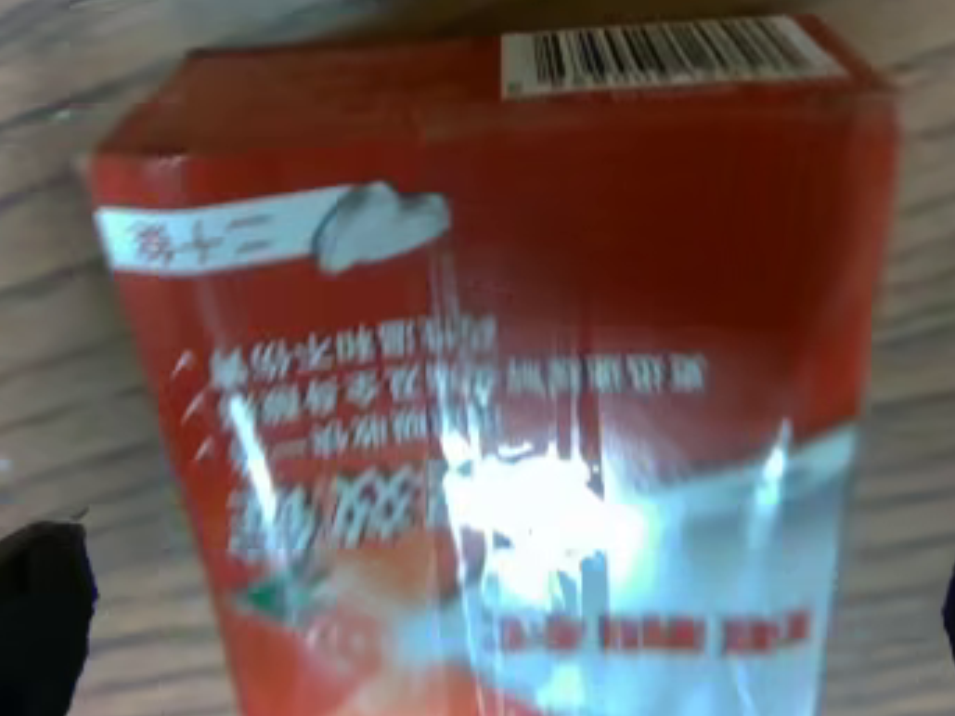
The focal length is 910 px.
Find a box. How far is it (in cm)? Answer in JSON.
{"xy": [494, 257], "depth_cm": 8.0}
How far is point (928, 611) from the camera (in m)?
0.14
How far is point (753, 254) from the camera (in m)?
0.08
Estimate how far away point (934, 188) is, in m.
0.11
